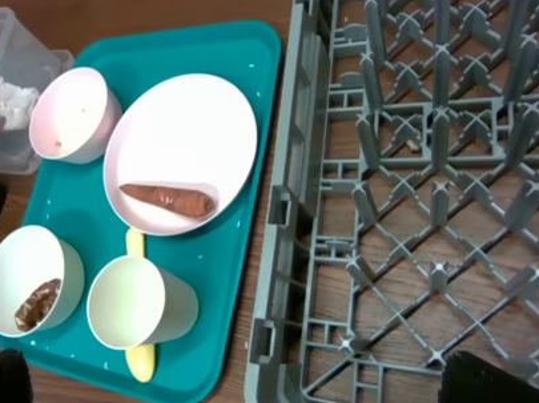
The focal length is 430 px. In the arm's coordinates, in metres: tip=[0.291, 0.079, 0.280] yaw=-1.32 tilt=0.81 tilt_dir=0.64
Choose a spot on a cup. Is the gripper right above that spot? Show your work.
Cup: at (141, 302)
Where the gripper would land: (365, 359)
Error right in the picture: about -0.176 m
Error up in the picture: about 0.045 m
Picture right, in the arm's axes = (cos(yaw), sin(yaw)) = (cos(-1.32), sin(-1.32)) = (0.248, -0.969)
Picture up, in the arm's axes = (-sin(yaw), cos(yaw)) = (0.969, 0.248)
Move = error right * picture right + error up * picture up = -0.176 * (0.248, -0.969) + 0.045 * (0.969, 0.248) = (0.000, 0.182) m
New position = tip + move = (0.291, 0.079) + (0.000, 0.182) = (0.291, 0.261) m
Distance to move = sqrt(0.000^2 + 0.182^2) = 0.182 m
Lined up (within 0.02 m)? 0.182 >= 0.02, so no
